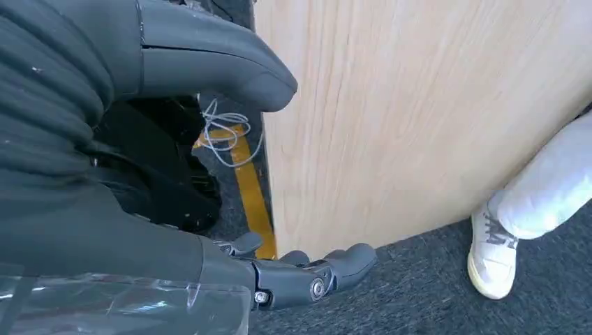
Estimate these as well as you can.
[INFO] estimated depth of the spot at pixel (515, 112): 45.9 centimetres
[INFO] depth reading for the spot at pixel (574, 239): 83.9 centimetres
[INFO] range to the spot at pixel (478, 49): 32.8 centimetres
[INFO] range to the spot at pixel (542, 185): 56.2 centimetres
[INFO] camera proximity the spot at pixel (501, 256) vs the spot at pixel (412, 27): The spot at pixel (412, 27)
[INFO] estimated depth of the spot at pixel (392, 50): 29.0 centimetres
[INFO] distance between the spot at pixel (478, 49) and the spot at pixel (412, 27): 10.7 centimetres
